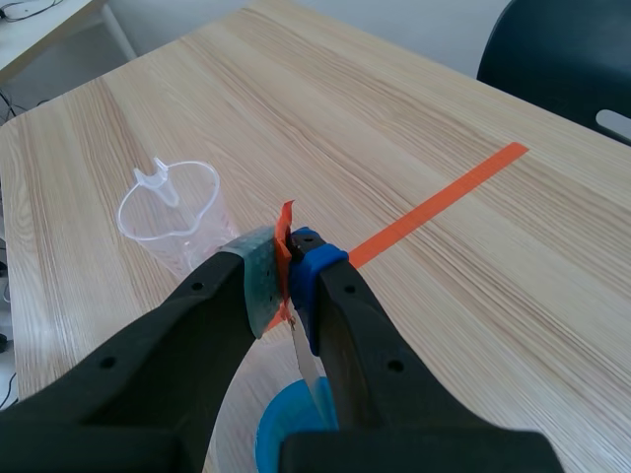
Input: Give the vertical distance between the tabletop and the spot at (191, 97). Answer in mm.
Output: 0 millimeters
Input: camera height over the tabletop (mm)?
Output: 292 millimeters
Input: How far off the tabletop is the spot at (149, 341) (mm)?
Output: 234 millimeters
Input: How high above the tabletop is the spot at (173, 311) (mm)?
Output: 229 millimeters
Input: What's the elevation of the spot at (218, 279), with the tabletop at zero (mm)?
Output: 220 millimeters
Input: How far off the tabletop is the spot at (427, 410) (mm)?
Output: 229 millimeters
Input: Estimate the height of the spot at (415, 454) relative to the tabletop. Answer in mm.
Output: 242 millimeters
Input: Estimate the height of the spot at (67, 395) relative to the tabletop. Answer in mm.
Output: 242 millimeters
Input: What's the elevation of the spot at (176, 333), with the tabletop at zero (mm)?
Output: 230 millimeters
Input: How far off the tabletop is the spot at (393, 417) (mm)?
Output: 231 millimeters
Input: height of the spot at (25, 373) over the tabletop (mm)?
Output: 0 millimeters
